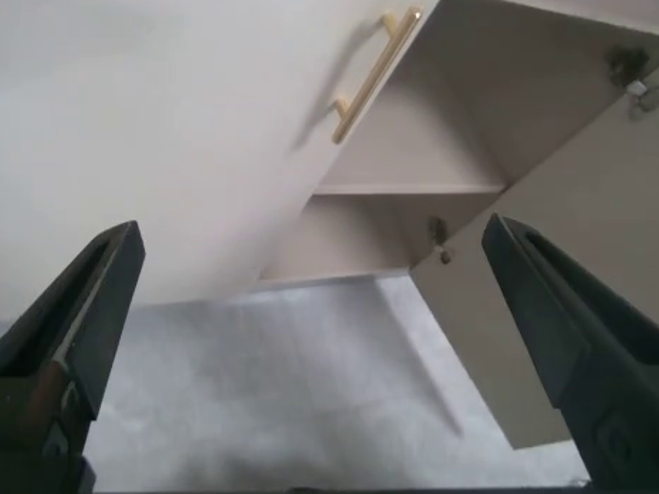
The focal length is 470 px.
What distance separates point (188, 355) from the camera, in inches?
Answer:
32.7
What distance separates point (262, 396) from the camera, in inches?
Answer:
33.7
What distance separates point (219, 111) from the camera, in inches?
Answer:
15.4
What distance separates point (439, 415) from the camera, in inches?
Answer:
39.5
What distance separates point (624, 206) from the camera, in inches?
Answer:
26.6
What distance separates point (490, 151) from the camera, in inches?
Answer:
33.3
